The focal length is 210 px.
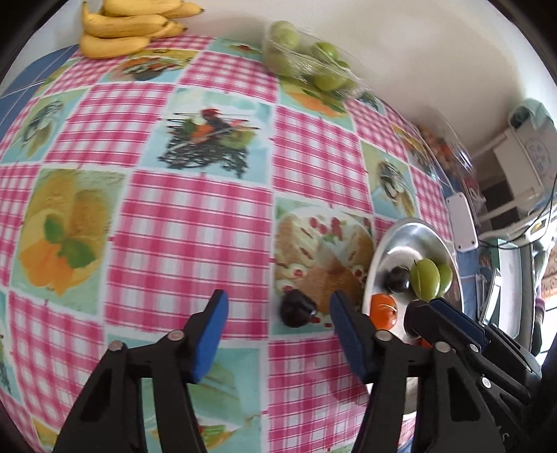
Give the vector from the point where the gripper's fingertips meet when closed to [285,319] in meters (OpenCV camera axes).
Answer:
(0.006, 0.022, 0.016)

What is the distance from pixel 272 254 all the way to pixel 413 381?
0.780ft

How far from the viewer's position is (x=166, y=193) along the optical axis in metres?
0.151

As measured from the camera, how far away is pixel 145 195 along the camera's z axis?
0.144m

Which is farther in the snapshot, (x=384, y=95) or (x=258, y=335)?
(x=384, y=95)

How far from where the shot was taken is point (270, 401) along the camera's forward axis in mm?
132

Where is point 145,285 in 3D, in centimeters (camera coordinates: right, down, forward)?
(-9.3, 3.2, 12.7)

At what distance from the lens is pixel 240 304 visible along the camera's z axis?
0.150m

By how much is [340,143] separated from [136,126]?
0.785ft

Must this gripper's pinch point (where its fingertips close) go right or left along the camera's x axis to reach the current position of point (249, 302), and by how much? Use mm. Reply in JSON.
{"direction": "left", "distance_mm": 21}

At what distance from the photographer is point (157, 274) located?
0.436 ft

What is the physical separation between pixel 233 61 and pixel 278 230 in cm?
27.8

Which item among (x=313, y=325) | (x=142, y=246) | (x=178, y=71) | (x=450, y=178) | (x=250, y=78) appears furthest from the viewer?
(x=450, y=178)

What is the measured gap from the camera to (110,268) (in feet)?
0.391

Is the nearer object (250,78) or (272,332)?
(272,332)

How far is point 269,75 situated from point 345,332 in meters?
0.332

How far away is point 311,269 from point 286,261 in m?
0.024

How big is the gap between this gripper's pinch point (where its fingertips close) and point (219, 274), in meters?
0.048

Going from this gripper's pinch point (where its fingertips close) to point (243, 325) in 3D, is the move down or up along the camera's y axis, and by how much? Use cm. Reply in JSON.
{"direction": "down", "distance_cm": 2.8}

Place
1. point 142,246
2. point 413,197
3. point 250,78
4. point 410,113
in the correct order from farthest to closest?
1. point 410,113
2. point 413,197
3. point 250,78
4. point 142,246

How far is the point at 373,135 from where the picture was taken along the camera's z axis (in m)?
0.288

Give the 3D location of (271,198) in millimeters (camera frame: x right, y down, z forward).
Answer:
(-5, -36, 185)

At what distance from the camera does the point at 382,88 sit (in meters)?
0.349

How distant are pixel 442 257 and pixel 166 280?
1.086ft

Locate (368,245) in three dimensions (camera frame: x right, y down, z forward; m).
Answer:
(0.097, 0.006, 0.214)

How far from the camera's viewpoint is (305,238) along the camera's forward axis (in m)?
0.186

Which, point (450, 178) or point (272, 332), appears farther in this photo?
point (450, 178)
